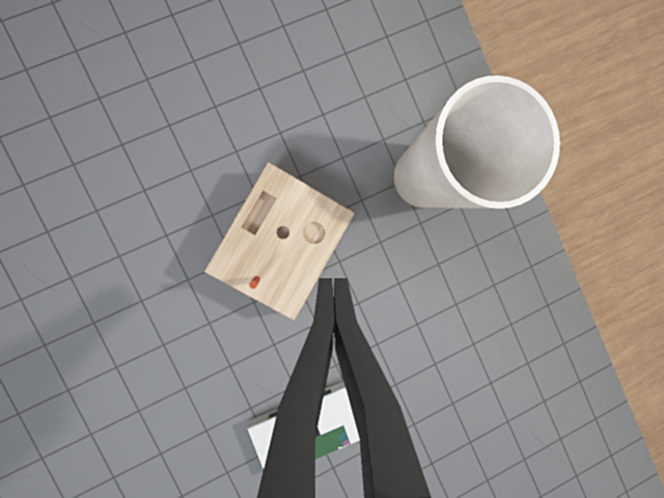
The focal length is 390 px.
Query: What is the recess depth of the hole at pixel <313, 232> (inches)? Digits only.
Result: 0.2
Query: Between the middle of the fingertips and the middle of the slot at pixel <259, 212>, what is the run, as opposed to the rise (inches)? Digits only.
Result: 2.1
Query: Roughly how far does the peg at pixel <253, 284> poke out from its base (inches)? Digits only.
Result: 1.4
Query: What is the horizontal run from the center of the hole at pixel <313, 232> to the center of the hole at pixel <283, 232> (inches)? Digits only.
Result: 0.8
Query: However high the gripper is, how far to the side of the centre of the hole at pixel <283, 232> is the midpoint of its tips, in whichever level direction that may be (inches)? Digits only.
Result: 1.3
